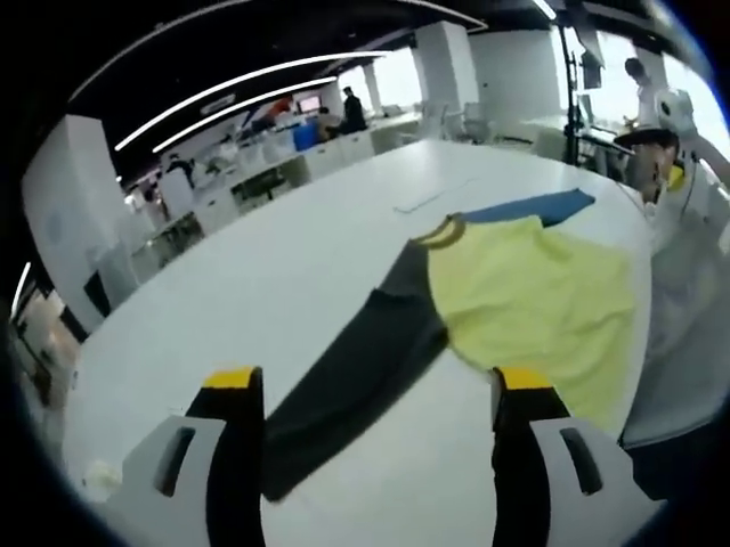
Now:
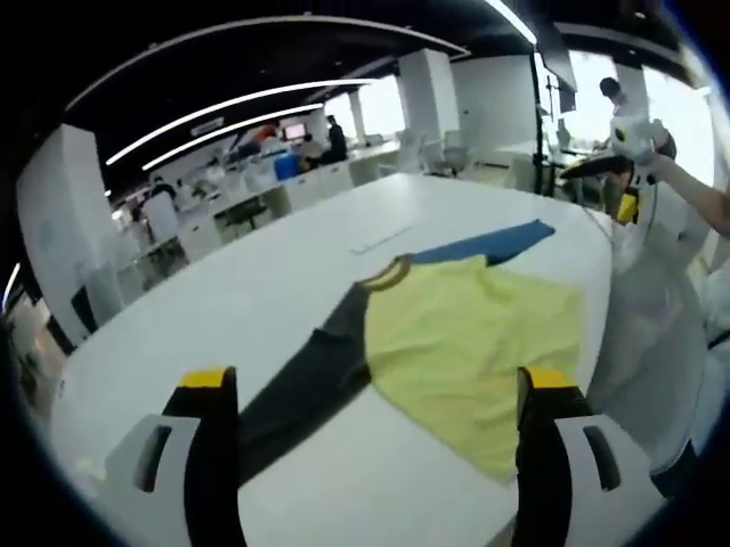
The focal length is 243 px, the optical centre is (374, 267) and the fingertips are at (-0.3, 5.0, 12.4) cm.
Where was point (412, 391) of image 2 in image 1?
[493, 351]
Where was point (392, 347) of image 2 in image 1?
[466, 305]
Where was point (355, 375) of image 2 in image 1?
[431, 336]
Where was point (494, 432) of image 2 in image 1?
[581, 390]
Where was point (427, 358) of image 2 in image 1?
[503, 317]
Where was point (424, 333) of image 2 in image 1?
[495, 291]
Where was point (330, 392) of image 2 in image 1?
[404, 357]
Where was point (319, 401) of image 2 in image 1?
[391, 370]
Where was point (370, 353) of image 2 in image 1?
[442, 312]
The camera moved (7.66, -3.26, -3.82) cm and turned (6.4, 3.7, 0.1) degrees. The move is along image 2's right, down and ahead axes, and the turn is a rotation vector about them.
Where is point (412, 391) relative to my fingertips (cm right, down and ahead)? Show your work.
In image 1: (493, 351)
Lens distortion: too large to triangulate
Depth by eye ≈ 28.2 cm
Right of the camera ≈ 4.8 cm
Down from the camera ≈ 16.0 cm
From the fingertips = (right, down, depth) − fingertips = (4.8, 16.0, 28.2) − (-0.3, 5.0, 12.4) = (5.1, 11.0, 15.8) cm
Would the fingertips close on that exact spot? no
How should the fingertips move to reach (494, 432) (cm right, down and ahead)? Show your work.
In image 1: (581, 390)
Lens distortion: too large to triangulate
Depth by eye ≈ 20.7 cm
Right of the camera ≈ 13.8 cm
Down from the camera ≈ 19.1 cm
From the fingertips = (right, down, depth) − fingertips = (13.8, 19.1, 20.7) − (-0.3, 5.0, 12.4) = (14.1, 14.1, 8.3) cm
Would the fingertips close on that exact spot? no
